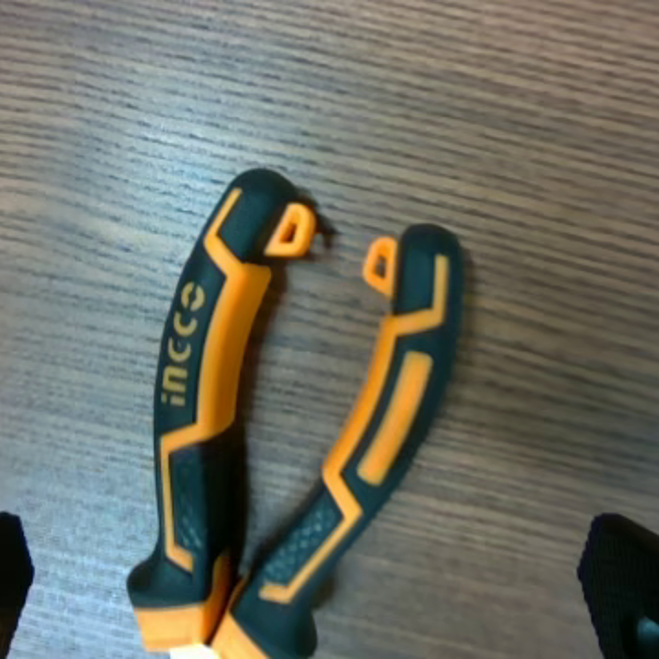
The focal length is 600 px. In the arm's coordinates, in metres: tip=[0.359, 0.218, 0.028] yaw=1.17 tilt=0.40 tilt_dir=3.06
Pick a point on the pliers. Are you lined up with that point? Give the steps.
Pliers: at (246, 615)
Going straight down, the gripper lands at: (320, 492)
Error right in the picture ≈ -0.015 m
Error up in the picture ≈ -0.027 m
Picture right, in the arm's axes = (cos(yaw), sin(yaw)) = (cos(1.17), sin(1.17)) = (0.390, 0.921)
Picture up, in the arm's axes = (-sin(yaw), cos(yaw)) = (-0.921, 0.390)
Move = error right × picture right + error up × picture up = -0.015 × (0.390, 0.921) + (-0.027) × (-0.921, 0.390) = (0.019, -0.024) m
Goal = tip + move = (0.359, 0.218) + (0.019, -0.024) = (0.378, 0.194) m
Distance to move = √(0.019² + (-0.024)²) = 0.031 m
Lined up (within 0.02 m)? 0.031 ≥ 0.02, so no
